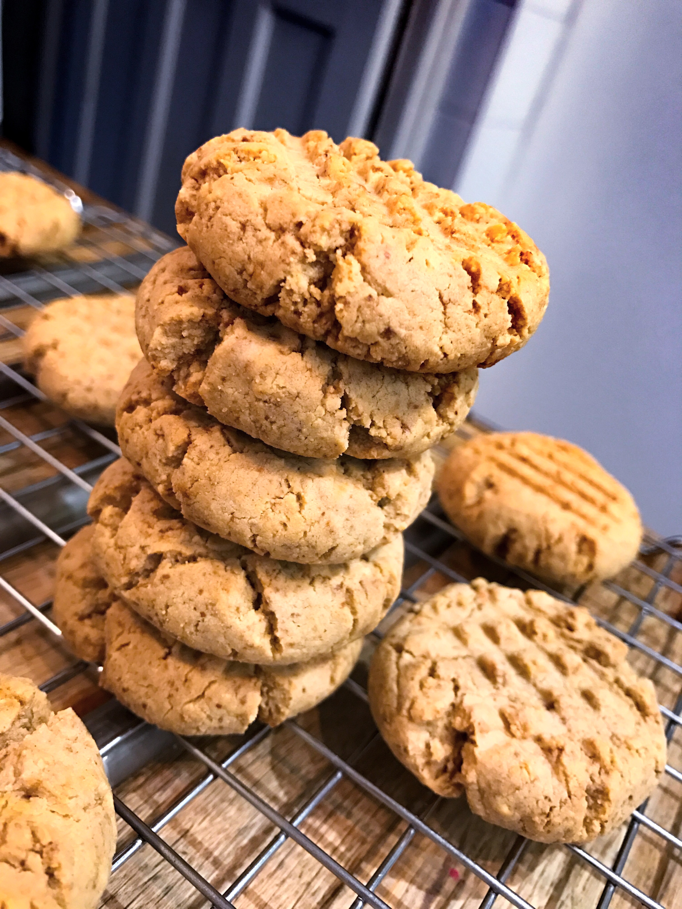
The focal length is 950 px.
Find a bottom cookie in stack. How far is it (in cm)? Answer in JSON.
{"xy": [179, 666], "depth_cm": 17.6}
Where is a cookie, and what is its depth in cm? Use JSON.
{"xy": [361, 252], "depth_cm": 14.0}
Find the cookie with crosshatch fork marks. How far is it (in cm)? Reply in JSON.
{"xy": [519, 712], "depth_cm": 18.1}
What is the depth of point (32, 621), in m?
0.196
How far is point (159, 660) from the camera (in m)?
0.176
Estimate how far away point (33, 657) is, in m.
0.189
